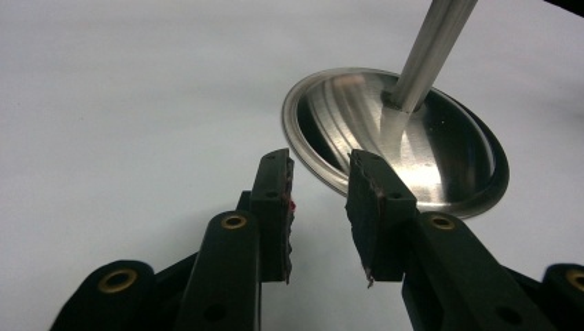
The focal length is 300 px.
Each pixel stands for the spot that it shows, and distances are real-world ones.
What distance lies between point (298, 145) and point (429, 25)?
91 mm

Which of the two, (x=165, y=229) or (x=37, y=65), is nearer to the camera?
(x=165, y=229)

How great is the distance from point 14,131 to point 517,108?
0.342 metres

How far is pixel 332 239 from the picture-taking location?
0.445ft

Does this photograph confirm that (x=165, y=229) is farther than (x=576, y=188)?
No

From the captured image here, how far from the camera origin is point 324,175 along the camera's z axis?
159 mm

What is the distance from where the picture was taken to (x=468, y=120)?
203 mm

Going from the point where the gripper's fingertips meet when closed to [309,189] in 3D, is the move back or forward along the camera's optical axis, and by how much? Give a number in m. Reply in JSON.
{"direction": "forward", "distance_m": 0.043}

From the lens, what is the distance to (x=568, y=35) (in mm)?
402

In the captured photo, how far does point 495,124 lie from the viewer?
0.222 m

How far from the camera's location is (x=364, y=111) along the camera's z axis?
7.89 inches

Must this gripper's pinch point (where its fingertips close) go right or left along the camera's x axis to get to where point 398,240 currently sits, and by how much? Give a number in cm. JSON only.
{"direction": "right", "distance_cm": 1.7}

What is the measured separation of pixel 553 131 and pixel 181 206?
269 mm

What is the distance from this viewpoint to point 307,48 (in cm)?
26.5

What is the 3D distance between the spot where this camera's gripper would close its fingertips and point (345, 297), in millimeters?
52

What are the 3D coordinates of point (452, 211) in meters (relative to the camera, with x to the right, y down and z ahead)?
(0.084, 0.024, 0.155)

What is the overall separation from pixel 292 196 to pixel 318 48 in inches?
6.71

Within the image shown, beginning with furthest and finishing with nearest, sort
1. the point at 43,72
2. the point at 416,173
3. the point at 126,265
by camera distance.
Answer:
the point at 43,72, the point at 416,173, the point at 126,265

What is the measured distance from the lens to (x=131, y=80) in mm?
197

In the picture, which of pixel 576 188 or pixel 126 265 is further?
pixel 576 188

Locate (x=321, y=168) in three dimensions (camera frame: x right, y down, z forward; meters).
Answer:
(0.016, 0.002, 0.161)

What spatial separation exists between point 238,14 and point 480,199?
265mm

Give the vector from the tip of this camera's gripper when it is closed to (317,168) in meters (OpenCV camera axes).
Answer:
(0.004, 0.000, 0.050)

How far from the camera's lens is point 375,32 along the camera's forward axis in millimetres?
314

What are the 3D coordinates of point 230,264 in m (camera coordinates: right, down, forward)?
(-0.012, 0.019, 0.057)

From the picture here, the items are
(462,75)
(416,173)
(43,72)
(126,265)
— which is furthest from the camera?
(462,75)

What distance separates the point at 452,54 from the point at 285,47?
17.4cm
